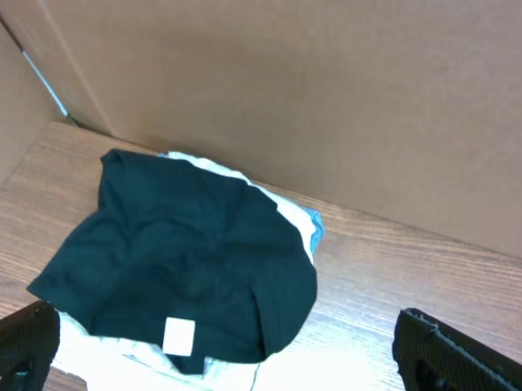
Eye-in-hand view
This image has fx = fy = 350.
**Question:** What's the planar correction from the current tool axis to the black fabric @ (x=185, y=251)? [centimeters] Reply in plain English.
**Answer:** It's 4.6 cm to the left and 14.7 cm down.

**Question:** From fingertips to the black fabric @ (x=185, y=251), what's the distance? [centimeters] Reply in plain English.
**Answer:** 28.8 cm from the fingertips.

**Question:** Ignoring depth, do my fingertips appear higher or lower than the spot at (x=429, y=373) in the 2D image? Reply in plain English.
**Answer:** The fingertips are higher in the 2D image.

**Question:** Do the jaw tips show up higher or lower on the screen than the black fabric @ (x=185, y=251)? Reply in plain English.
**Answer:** The jaw tips are lower in the picture.

